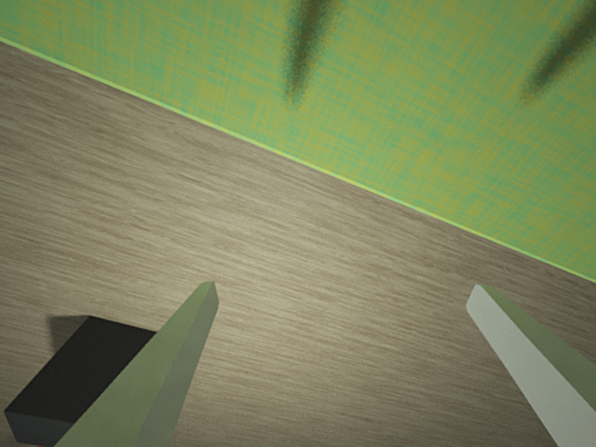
Of the point at (493, 214) and the point at (332, 419), the lower depth value goes to the point at (493, 214).
Of the point at (389, 227) and the point at (250, 337), the lower depth value goes to the point at (389, 227).
Of the point at (381, 381) and the point at (456, 297), the lower depth value goes to the point at (456, 297).
The camera is separated from the point at (337, 338) by 1.4 metres.
As the crow flies, the point at (389, 227) to the point at (250, 337) is 1.0 metres.
